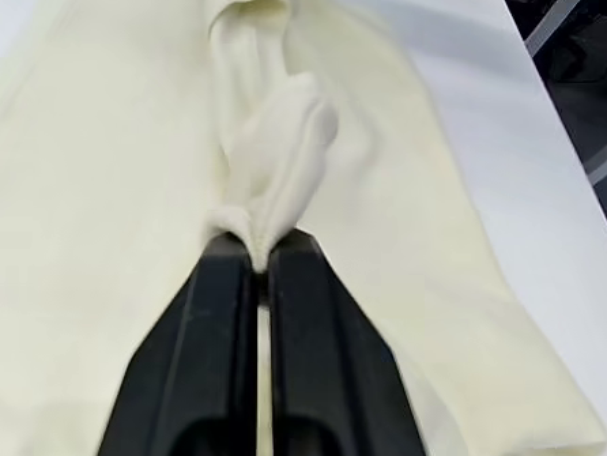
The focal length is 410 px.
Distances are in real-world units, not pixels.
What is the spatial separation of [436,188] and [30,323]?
0.689 ft

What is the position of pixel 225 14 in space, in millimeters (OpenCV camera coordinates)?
(-45, -123, 237)

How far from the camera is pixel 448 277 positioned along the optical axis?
209 millimetres

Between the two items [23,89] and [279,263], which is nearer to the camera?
[279,263]

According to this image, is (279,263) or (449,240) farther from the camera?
(449,240)

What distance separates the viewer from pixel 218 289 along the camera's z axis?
0.068m

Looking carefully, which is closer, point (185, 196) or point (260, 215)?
point (260, 215)

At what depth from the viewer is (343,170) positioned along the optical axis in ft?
0.757

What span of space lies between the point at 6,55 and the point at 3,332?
0.170 metres

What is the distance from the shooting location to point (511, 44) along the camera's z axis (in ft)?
1.278

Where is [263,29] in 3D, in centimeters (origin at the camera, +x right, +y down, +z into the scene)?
(-2.4, -11.7, 24.3)

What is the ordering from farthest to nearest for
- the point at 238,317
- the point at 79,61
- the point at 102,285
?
1. the point at 79,61
2. the point at 102,285
3. the point at 238,317

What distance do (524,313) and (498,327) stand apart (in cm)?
2.0

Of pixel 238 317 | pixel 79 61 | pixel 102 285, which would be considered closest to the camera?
pixel 238 317

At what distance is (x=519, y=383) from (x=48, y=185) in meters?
0.226

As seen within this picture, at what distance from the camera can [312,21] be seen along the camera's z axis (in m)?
0.316

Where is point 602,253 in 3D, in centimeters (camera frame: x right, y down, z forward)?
(19.0, 1.7, 26.8)

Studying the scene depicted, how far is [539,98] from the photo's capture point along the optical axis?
1.147 feet

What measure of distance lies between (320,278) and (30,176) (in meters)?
0.191

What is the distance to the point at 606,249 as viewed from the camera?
0.888ft

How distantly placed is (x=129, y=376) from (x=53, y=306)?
0.445ft

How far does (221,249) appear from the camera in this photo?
76mm

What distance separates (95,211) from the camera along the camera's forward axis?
0.197 m
